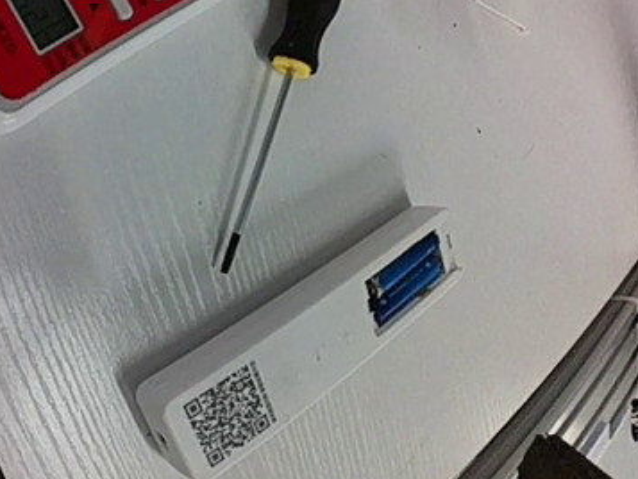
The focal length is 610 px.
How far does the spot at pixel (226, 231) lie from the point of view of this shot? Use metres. 0.207m
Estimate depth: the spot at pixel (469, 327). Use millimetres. 311mm
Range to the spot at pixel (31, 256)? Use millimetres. 161mm
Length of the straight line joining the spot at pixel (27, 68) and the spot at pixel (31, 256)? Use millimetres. 54mm
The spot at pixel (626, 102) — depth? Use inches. 18.4in
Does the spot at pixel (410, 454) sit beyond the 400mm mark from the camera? Nope
